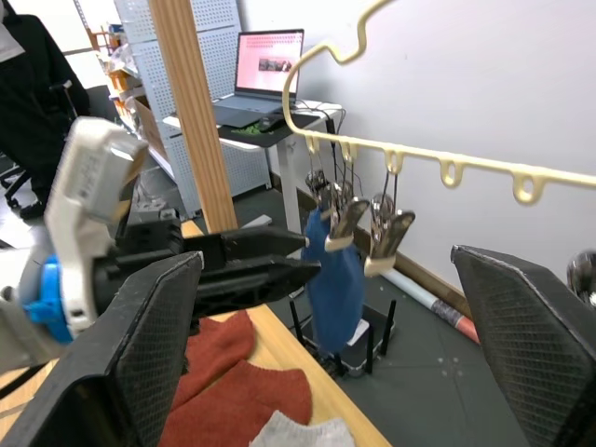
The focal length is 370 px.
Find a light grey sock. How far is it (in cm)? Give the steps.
Position in the image: (280, 432)
Edge pixels: (263, 428), (347, 428)
Size in pixels = 347 - 263 = 84 px
Actual size: about 7.3 cm
Distance from the camera = focal length * actual size / size in pixels = 370 * 7.3 / 84 = 32.2 cm
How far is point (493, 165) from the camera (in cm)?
14.5
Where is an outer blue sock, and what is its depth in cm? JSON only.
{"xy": [338, 265], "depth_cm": 25.7}
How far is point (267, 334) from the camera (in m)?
0.416
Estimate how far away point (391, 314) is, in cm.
97.0
